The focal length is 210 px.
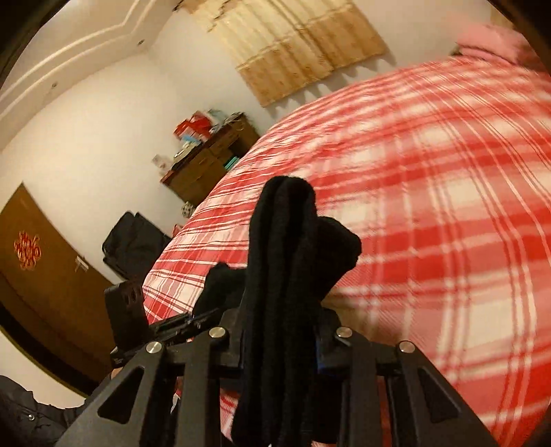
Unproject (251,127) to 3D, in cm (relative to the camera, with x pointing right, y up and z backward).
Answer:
(-29.8, 132.5, -230.3)

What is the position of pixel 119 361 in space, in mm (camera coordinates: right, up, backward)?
(-172, -137, -153)

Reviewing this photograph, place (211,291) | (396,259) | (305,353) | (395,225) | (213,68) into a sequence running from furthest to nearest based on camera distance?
(213,68) → (211,291) → (395,225) → (396,259) → (305,353)

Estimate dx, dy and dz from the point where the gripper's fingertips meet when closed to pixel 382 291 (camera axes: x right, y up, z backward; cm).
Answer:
(9.8, -1.5, -4.8)

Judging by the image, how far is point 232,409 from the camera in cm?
18.1

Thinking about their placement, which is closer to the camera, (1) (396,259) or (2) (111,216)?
(1) (396,259)

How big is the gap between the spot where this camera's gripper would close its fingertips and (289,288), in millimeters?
41

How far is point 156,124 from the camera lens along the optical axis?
1.95 metres

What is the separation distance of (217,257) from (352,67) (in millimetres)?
2081

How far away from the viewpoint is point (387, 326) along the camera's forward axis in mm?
151

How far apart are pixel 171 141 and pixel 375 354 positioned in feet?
8.76

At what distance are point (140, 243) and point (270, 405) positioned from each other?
2071mm

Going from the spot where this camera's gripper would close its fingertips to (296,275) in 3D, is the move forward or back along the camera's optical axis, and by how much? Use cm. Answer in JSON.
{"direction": "back", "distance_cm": 3.7}

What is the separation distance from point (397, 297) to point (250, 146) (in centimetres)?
241.0

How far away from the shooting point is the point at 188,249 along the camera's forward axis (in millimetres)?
527

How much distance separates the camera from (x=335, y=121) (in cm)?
59.1

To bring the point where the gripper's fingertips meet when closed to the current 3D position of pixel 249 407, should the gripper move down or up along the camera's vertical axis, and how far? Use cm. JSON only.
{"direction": "down", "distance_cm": 3.6}

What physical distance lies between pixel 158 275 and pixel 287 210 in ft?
1.82

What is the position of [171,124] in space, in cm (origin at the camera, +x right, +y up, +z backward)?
(-128.3, 137.7, -208.4)

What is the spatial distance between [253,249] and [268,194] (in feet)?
0.10

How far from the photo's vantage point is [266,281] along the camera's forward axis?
0.316ft

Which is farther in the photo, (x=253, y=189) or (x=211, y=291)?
(x=253, y=189)

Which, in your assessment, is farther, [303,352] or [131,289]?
[131,289]

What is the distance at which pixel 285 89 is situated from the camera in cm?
181.1

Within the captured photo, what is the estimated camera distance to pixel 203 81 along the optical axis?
201.4cm

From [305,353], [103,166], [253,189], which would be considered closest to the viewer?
[305,353]

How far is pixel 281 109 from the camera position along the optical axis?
81.55 inches
